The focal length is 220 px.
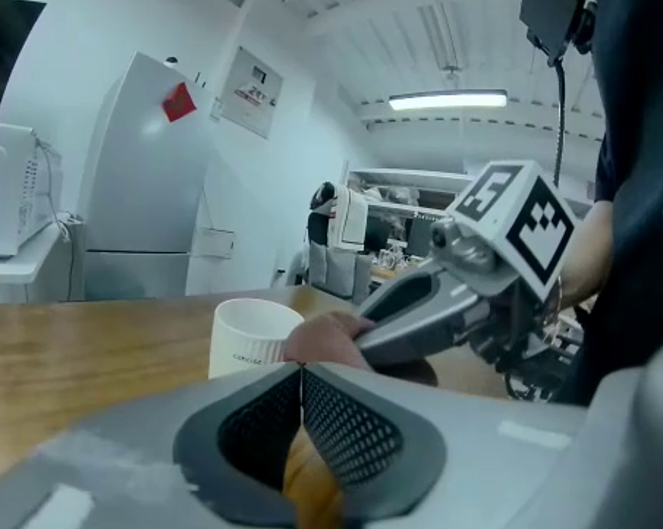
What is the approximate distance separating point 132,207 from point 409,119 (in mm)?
3513

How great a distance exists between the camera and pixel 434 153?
296.6cm

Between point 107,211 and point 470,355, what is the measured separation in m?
1.28

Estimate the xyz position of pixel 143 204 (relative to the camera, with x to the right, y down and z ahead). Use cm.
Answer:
(-79.7, -25.3, 71.6)

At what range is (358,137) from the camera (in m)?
2.93

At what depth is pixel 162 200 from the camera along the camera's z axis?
78.9 cm

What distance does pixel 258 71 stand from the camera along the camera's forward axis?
1279mm

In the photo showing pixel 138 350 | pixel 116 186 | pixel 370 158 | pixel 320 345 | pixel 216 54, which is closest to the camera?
pixel 320 345

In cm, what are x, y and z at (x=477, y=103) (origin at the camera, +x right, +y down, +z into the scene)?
(144.2, -147.7, 164.4)

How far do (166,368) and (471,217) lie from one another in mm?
335

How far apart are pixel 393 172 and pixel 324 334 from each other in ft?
9.05

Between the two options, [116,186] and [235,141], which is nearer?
[116,186]

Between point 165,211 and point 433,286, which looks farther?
point 165,211

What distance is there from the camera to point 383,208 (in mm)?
2739

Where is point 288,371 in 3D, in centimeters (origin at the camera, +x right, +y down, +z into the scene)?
(-1.9, 5.1, 9.9)

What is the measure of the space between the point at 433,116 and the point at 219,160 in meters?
2.94

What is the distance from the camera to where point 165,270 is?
89.7 centimetres

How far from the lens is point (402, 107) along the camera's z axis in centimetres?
206.7

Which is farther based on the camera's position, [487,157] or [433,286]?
[487,157]

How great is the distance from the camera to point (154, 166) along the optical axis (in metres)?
0.71

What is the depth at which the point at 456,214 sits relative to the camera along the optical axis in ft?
0.57

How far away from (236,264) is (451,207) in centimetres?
171.8

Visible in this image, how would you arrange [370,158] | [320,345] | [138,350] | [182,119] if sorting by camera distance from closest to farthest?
[320,345]
[138,350]
[182,119]
[370,158]
